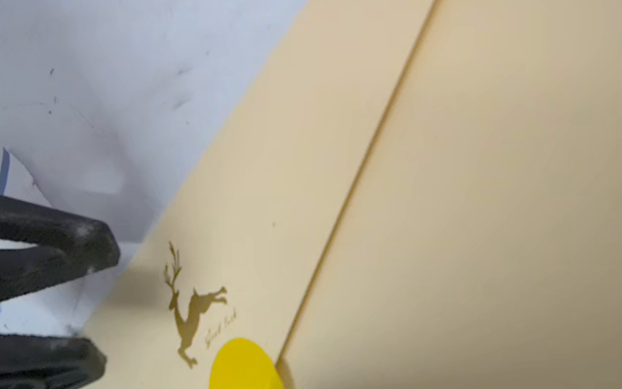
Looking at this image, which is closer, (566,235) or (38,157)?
(566,235)

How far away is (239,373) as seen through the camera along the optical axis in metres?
0.112

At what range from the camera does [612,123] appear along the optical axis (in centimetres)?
7.0

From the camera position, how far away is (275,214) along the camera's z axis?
107 mm

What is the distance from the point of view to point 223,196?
117 mm

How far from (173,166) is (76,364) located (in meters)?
0.053

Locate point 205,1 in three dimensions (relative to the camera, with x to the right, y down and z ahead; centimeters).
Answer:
(-2.7, -4.4, 12.1)

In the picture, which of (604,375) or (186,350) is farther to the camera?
(186,350)

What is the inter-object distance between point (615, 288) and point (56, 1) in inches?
7.23

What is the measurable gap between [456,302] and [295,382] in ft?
0.132

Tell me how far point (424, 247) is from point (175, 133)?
7.4cm

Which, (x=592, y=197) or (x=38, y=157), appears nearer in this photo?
(x=592, y=197)

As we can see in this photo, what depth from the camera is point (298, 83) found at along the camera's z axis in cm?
10.3

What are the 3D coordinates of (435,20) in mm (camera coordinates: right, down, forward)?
(21, -27, 85)

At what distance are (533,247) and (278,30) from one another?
0.065 meters

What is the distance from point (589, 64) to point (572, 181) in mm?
15

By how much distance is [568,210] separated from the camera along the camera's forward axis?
7.3 centimetres

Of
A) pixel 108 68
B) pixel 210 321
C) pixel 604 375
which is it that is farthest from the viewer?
pixel 108 68

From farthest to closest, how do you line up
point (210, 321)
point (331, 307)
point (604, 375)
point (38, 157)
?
point (38, 157), point (210, 321), point (331, 307), point (604, 375)

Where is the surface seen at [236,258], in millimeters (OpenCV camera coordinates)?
(-18, 14, 114)

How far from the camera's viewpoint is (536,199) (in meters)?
0.076

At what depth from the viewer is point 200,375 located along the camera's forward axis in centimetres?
12.1

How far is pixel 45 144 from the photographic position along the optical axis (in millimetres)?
176
